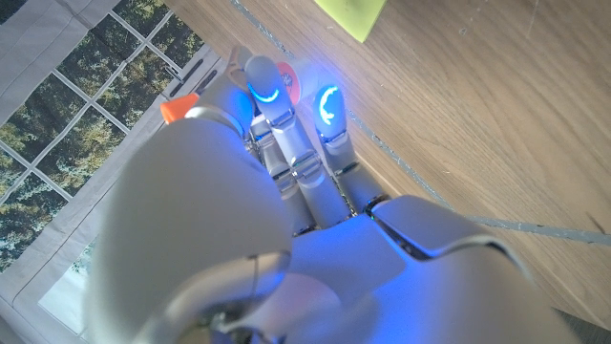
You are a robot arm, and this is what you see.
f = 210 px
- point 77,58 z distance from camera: 55.0 cm
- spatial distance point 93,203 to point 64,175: 9.4 cm
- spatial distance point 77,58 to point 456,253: 84.2 cm
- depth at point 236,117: 9.0 cm
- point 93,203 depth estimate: 52.7 cm
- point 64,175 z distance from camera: 52.7 cm
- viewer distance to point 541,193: 21.0 cm
